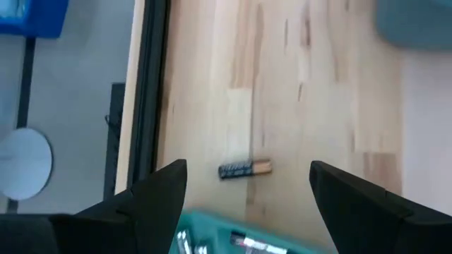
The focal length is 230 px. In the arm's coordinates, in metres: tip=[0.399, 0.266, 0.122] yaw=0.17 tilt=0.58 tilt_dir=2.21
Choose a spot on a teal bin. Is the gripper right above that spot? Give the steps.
Teal bin: at (210, 229)
Where the gripper would land: (273, 168)
Offset right in the picture ≈ -0.058 m
Offset up in the picture ≈ -0.056 m
Picture right, in the arm's axes = (cos(yaw), sin(yaw)) = (cos(0.17), sin(0.17)) = (0.986, 0.169)
Picture up, in the arm's axes = (-sin(yaw), cos(yaw)) = (-0.169, 0.986)
Move = offset right × picture right + offset up × picture up = -0.058 × (0.986, 0.169) + (-0.056) × (-0.169, 0.986) = (-0.048, -0.065) m
Goal = tip + move = (0.399, 0.266) + (-0.048, -0.065) = (0.351, 0.201) m
Distance to move = √((-0.048)² + (-0.065)²) = 0.081 m
Lined up (within 0.02 m)? 0.081 ≥ 0.02, so no
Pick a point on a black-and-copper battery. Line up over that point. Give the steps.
Black-and-copper battery: at (250, 168)
Where the gripper would land: (273, 168)
Offset right in the picture ≈ -0.019 m
Offset up in the picture ≈ 0.000 m
Picture right, in the arm's axes = (cos(yaw), sin(yaw)) = (cos(0.17), sin(0.17)) = (0.986, 0.169)
Picture up, in the arm's axes = (-sin(yaw), cos(yaw)) = (-0.169, 0.986)
Move = offset right × picture right + offset up × picture up = -0.019 × (0.986, 0.169) + 0.000 × (-0.169, 0.986) = (-0.019, -0.003) m
Goal = tip + move = (0.399, 0.266) + (-0.019, -0.003) = (0.380, 0.263) m
Distance to move = √((-0.019)² + (-0.003)²) = 0.019 m
Already lined up (within 0.02 m)? 0.019 < 0.02, so yes
